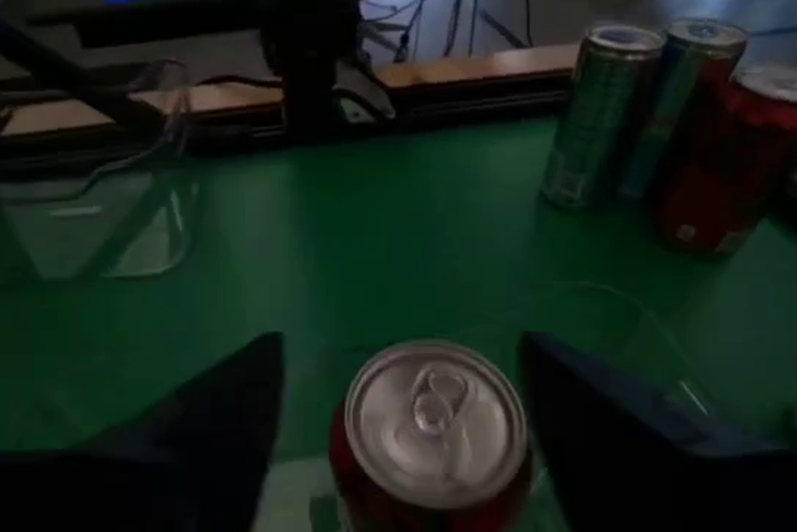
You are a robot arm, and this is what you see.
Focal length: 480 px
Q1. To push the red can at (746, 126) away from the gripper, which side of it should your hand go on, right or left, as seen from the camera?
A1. left

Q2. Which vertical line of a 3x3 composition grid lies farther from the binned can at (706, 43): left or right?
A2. left

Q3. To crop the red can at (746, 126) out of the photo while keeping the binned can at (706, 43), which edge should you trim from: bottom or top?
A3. bottom

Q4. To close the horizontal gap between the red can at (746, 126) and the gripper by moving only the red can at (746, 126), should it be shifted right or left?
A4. left

